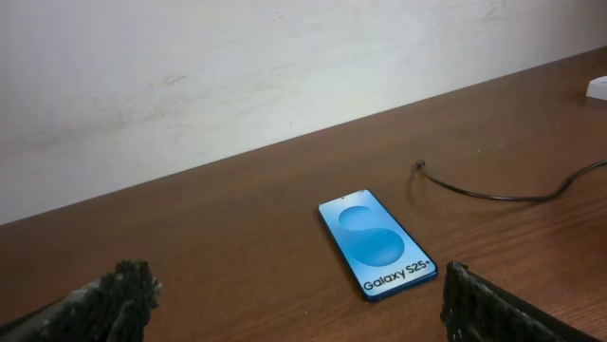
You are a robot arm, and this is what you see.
Seen from the camera, which is farther off, the pale wall near (x=238, y=66) or the spot at (x=156, y=274)?
A: the pale wall near (x=238, y=66) B: the spot at (x=156, y=274)
A: the pale wall near (x=238, y=66)
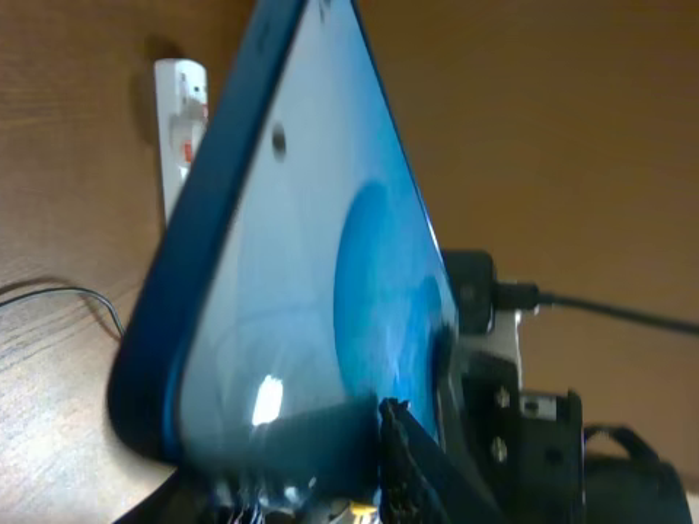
Seen from the camera, which is farther off, the spot at (x=622, y=54) or the spot at (x=220, y=243)?
A: the spot at (x=622, y=54) B: the spot at (x=220, y=243)
A: the spot at (x=622, y=54)
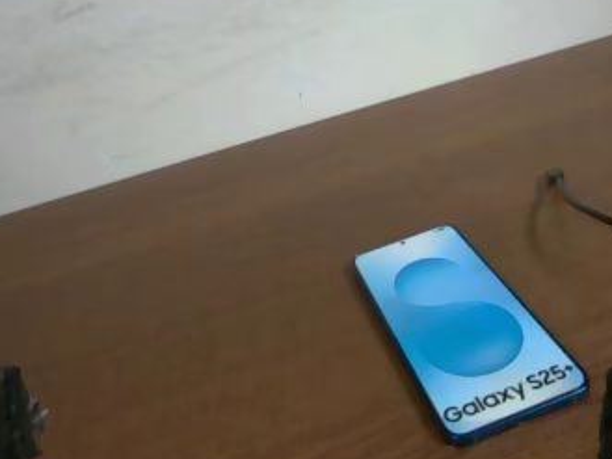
Seen from the camera, which is farther off, the spot at (x=542, y=389) or the pale wall near (x=198, y=4)?
A: the pale wall near (x=198, y=4) B: the spot at (x=542, y=389)
A: the pale wall near (x=198, y=4)
